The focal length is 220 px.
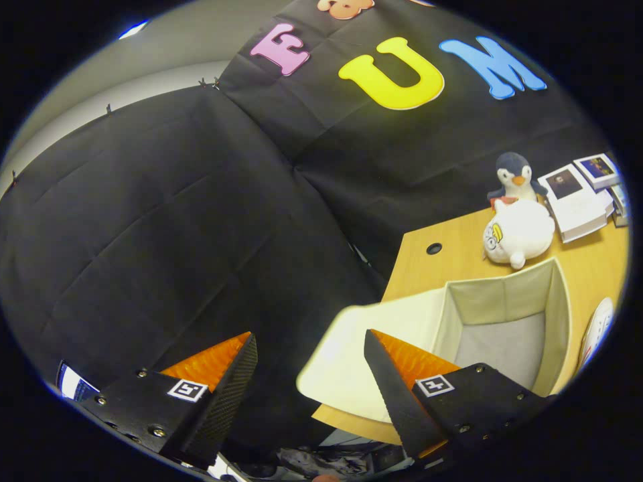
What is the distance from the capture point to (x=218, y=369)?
8.2 centimetres

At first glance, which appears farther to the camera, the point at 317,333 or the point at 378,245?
the point at 378,245

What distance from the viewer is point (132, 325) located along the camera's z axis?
13.70 inches

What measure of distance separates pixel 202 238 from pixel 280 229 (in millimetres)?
283

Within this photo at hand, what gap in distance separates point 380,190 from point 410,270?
38.6 cm

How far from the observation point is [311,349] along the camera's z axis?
69.0 centimetres

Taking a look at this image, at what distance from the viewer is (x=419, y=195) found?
2.531 feet

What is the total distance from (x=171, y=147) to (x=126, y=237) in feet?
1.228

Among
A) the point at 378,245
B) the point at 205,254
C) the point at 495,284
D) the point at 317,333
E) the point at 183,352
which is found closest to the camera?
the point at 495,284

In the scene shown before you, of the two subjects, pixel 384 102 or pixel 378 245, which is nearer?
pixel 384 102

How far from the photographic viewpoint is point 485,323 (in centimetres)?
31.4

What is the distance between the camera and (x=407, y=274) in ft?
2.100

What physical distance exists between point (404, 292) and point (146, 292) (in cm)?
70.0

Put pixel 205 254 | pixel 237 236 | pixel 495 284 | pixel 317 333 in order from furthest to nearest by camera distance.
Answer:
pixel 317 333 → pixel 237 236 → pixel 205 254 → pixel 495 284

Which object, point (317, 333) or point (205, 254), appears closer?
point (205, 254)

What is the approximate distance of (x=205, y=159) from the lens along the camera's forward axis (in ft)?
2.048

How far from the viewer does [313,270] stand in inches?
31.84

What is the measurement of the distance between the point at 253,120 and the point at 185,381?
42.50 inches

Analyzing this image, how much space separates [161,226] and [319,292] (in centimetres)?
59.2

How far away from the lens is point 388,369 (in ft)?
0.303

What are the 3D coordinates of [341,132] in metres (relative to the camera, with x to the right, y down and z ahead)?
(0.081, -0.473, 0.744)

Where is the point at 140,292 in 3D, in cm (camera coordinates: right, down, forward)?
(-44.6, 14.3, 39.5)

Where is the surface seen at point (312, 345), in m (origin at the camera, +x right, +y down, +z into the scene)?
(-0.028, 0.424, 0.701)
